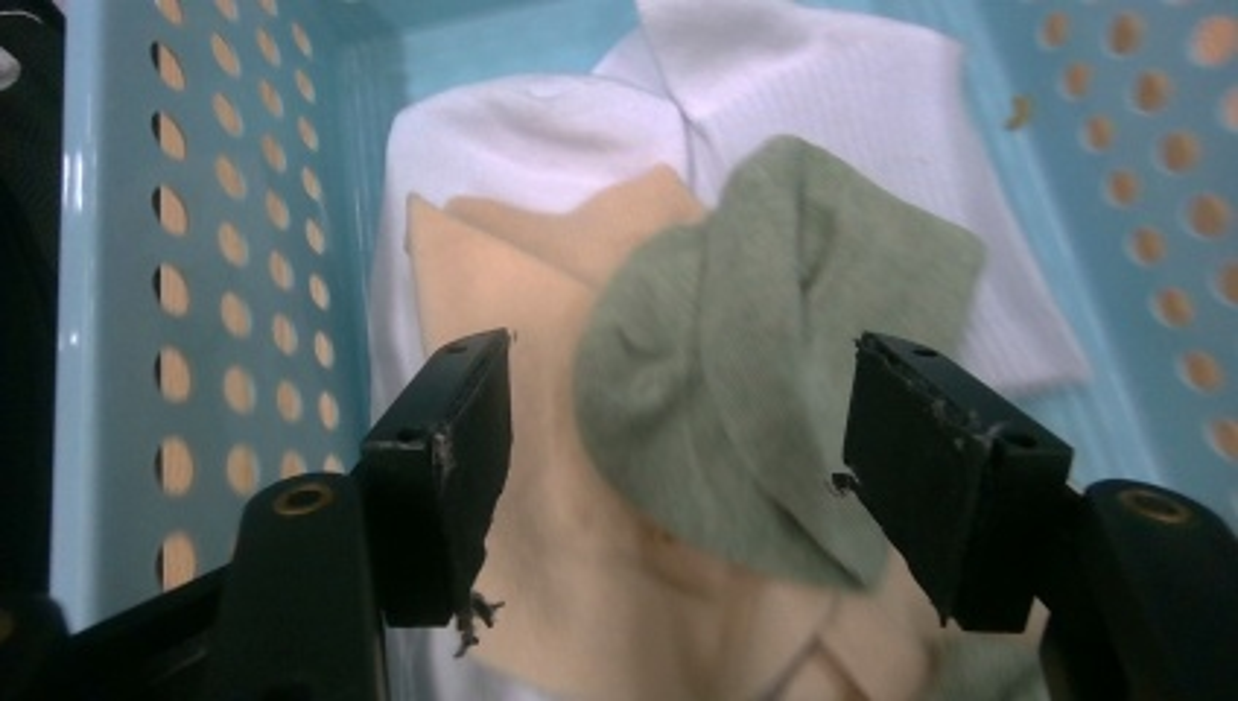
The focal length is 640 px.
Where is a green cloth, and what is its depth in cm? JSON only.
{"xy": [775, 351], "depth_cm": 12.5}
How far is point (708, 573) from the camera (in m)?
0.141
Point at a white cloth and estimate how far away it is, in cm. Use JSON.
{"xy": [819, 74], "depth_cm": 17.2}
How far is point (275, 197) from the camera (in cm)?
14.5
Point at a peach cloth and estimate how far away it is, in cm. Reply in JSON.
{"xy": [541, 249], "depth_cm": 15.4}
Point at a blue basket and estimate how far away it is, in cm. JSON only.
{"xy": [176, 293], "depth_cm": 10.8}
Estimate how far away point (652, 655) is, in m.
0.131
